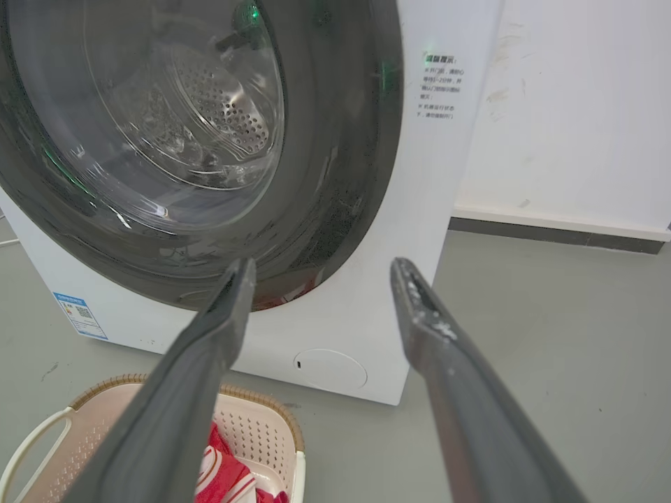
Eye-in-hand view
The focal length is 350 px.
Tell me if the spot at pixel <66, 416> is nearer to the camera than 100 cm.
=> Yes
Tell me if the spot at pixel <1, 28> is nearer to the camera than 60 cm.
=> Yes
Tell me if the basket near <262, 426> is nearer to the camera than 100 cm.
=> Yes
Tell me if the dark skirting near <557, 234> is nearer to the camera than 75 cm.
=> No
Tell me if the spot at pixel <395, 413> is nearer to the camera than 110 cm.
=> Yes
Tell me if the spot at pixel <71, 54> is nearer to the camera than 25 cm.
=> No
